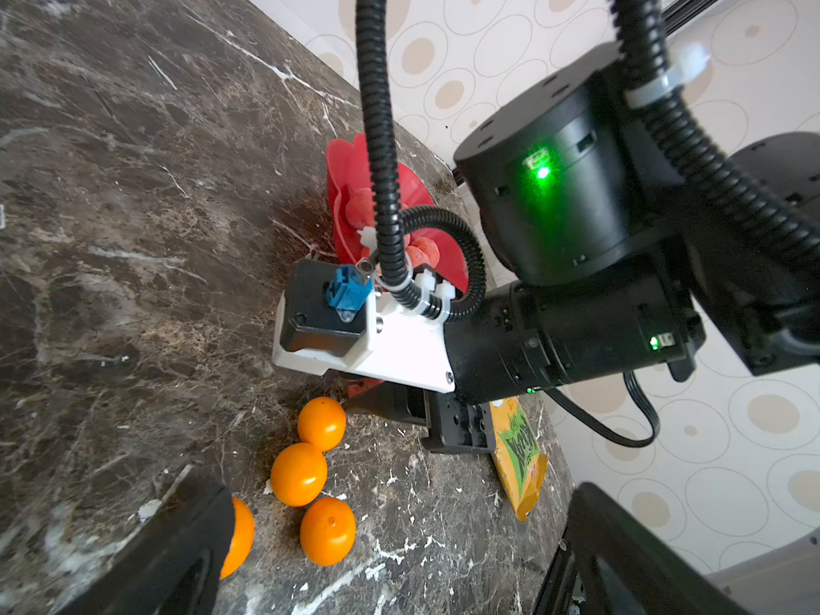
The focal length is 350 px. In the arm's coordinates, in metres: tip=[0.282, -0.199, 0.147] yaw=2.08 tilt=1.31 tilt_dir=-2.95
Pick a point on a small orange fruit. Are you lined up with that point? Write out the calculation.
Small orange fruit: at (323, 415)
Going straight down, the gripper lands at: (176, 549)
Error right in the picture ≈ 0.053 m
Error up in the picture ≈ 0.072 m
Picture right, in the arm's axes = (cos(yaw), sin(yaw)) = (cos(2.08), sin(2.08)) = (-0.487, 0.873)
Picture up, in the arm's axes = (-sin(yaw), cos(yaw)) = (-0.873, -0.487)
Move = error right × picture right + error up × picture up = 0.053 × (-0.487, 0.873) + 0.072 × (-0.873, -0.487) = (-0.089, 0.011) m
Goal = tip + move = (0.282, -0.199) + (-0.089, 0.011) = (0.193, -0.188) m
Distance to move = √((-0.089)² + 0.011²) = 0.090 m
Lined up (within 0.02 m)? 0.090 ≥ 0.02, so no
